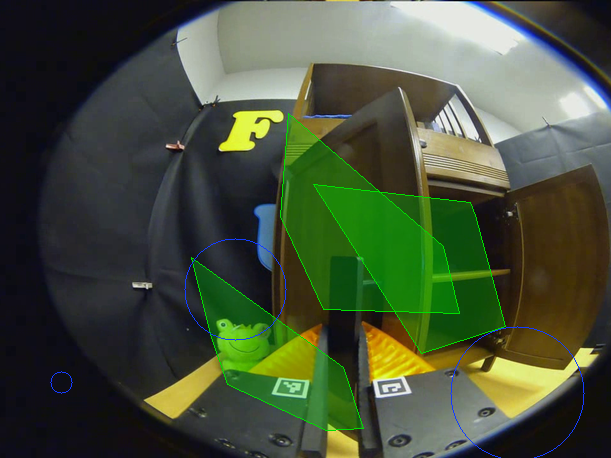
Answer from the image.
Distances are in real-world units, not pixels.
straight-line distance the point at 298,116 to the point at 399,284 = 0.497 m
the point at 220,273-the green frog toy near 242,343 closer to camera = the green frog toy near 242,343
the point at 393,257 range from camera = 0.145 m
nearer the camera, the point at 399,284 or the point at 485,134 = the point at 399,284
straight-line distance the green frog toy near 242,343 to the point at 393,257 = 0.469 m
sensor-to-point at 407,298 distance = 0.126 m
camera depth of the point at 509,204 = 0.323 m
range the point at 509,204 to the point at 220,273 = 1.062 m
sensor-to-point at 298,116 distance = 0.449 m
